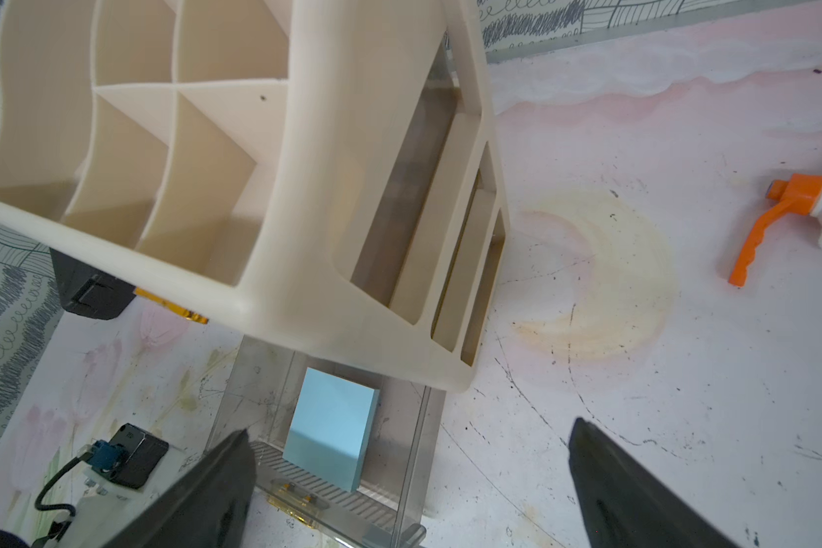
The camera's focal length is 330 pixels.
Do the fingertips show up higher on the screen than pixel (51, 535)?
Yes.
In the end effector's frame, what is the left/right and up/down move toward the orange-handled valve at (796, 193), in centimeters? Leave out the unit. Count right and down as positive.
28.2, -1.9
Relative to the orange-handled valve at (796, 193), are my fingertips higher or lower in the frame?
Lower.
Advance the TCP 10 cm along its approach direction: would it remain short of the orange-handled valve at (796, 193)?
Yes.
